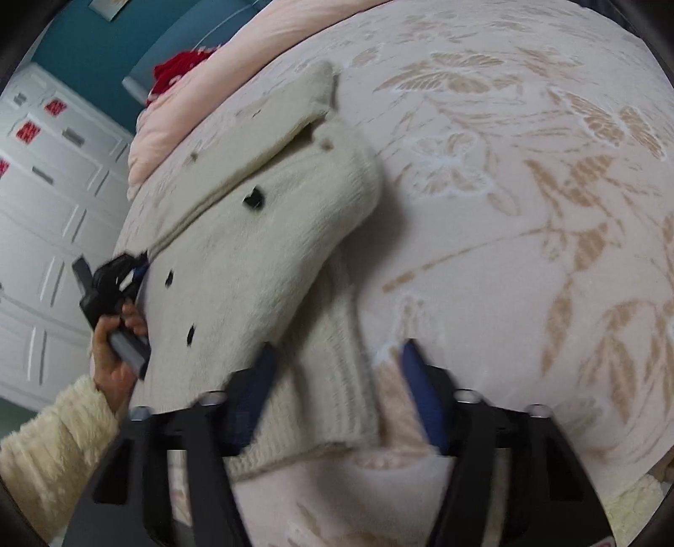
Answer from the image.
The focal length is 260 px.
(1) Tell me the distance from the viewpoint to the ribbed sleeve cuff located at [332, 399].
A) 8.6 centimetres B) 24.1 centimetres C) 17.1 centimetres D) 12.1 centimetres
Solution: D
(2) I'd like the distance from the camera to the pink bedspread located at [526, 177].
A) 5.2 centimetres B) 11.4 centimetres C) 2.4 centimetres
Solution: B
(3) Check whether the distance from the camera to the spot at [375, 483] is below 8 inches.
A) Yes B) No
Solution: A
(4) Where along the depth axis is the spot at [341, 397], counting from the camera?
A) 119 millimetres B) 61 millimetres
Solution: A
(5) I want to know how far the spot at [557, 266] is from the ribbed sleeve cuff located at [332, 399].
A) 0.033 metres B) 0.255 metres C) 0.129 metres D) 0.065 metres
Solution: C
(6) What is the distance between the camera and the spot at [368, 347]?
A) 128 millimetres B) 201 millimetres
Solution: A
